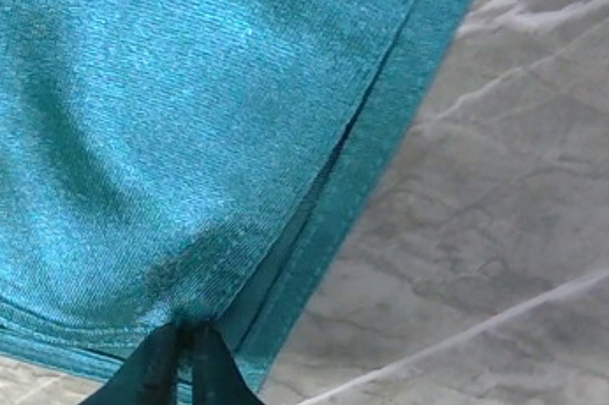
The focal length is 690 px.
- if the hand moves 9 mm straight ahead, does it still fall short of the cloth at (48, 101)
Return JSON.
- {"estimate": true}
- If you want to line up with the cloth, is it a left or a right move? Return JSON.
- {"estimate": "left"}
